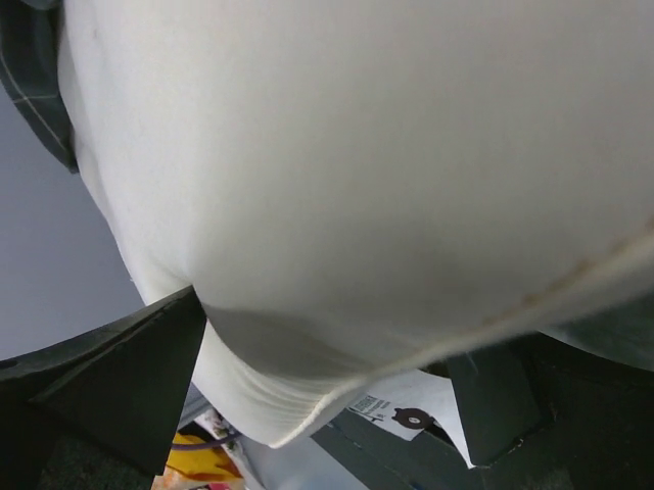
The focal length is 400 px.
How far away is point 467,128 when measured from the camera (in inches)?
2.98

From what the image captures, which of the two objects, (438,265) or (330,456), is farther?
(330,456)

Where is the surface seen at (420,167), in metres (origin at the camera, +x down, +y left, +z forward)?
(-0.015, -0.017, 0.081)

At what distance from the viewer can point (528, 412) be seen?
78 millimetres

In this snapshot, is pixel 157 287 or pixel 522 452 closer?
pixel 522 452

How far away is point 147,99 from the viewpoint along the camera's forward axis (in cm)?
13.0

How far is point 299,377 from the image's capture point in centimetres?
13.1

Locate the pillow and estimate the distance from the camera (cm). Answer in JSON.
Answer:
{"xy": [358, 154], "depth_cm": 8.7}

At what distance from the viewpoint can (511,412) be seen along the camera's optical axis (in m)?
0.086

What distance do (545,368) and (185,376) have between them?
4.08 inches

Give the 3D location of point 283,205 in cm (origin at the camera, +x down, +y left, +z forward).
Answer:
(-0.9, 1.3, 10.1)

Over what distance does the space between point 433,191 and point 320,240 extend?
31 millimetres

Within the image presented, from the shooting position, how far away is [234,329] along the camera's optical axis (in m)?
0.134

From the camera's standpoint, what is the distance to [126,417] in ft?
0.301

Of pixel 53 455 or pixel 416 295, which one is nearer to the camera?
pixel 53 455

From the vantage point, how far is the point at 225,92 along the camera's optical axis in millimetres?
104

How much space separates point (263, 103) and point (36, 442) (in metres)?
0.081

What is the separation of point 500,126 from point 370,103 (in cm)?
2.6
